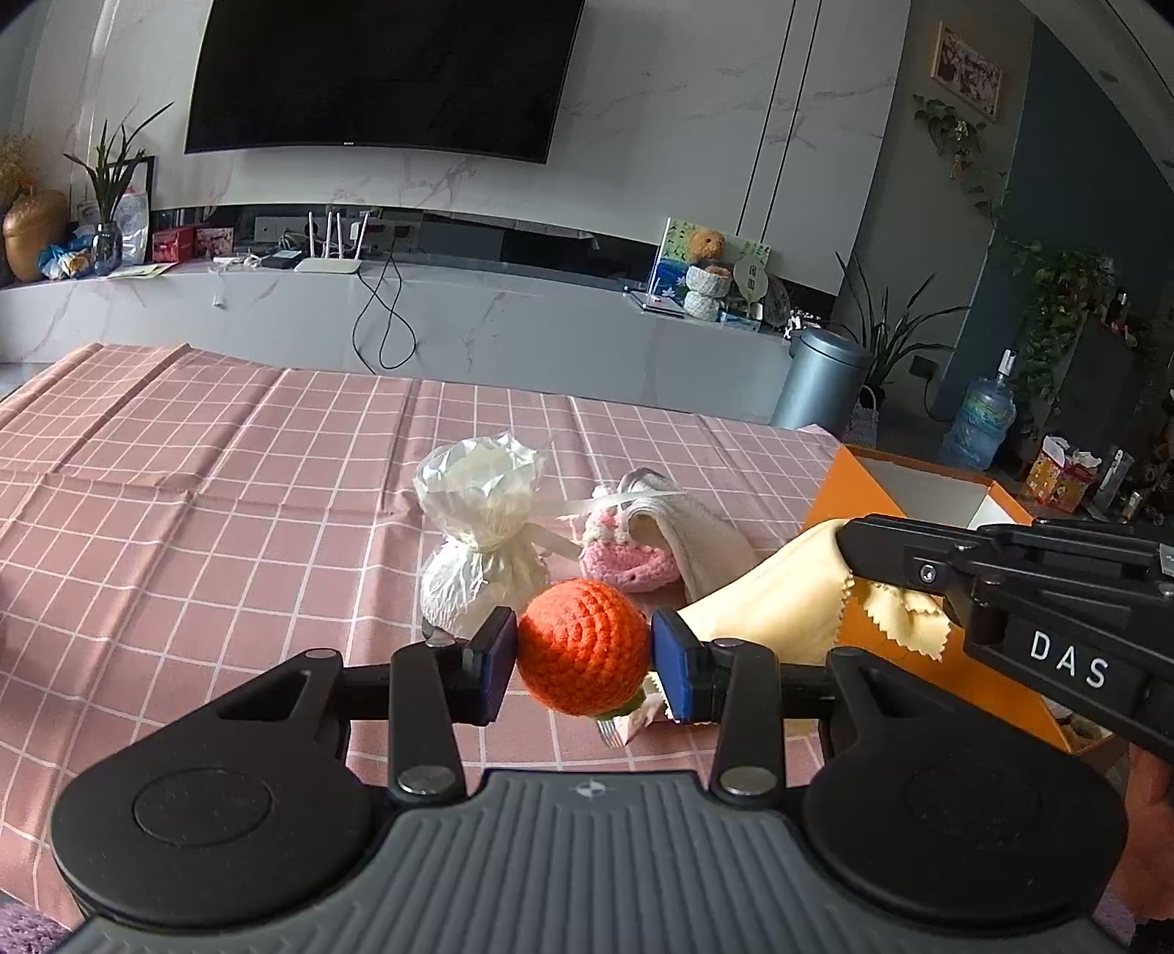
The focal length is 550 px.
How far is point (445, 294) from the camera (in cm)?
149.3
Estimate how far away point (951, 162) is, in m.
1.627
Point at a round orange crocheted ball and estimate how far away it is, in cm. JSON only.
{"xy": [580, 634], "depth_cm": 13.7}
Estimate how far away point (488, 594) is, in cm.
30.0
